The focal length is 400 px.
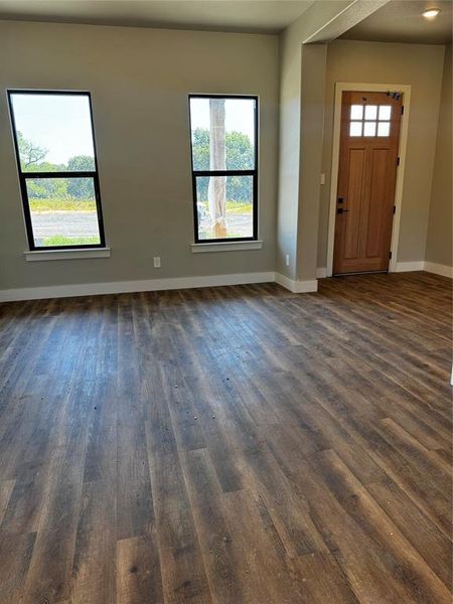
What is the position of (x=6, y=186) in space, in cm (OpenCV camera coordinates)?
(-246, -129, 446)

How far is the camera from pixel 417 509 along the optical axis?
5.35 feet

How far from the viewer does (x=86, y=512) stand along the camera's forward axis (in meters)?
1.65

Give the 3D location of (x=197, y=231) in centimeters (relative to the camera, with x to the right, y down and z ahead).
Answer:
(-37, -91, 511)

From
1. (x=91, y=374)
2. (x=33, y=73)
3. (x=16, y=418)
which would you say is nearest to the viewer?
(x=16, y=418)

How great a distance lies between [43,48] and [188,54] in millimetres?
1545

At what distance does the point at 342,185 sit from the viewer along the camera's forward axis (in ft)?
17.8

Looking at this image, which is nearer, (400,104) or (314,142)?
(314,142)

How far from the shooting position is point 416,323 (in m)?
3.81

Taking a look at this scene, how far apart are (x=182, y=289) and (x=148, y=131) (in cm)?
193

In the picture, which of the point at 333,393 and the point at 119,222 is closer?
the point at 333,393

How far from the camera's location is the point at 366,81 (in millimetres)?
5164

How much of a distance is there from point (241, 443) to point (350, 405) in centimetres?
77

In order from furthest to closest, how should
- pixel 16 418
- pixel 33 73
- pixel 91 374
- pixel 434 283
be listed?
pixel 434 283 → pixel 33 73 → pixel 91 374 → pixel 16 418

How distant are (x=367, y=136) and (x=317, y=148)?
125 cm

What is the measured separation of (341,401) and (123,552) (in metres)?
1.51

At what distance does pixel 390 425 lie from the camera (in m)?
2.21

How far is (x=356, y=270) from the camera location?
5805 millimetres

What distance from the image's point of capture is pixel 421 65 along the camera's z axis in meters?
5.29

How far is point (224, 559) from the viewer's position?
1436 mm

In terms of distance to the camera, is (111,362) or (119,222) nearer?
(111,362)

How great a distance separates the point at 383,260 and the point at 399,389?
145 inches

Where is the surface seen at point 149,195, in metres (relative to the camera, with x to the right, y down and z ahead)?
(-0.93, -1.29, 4.85)
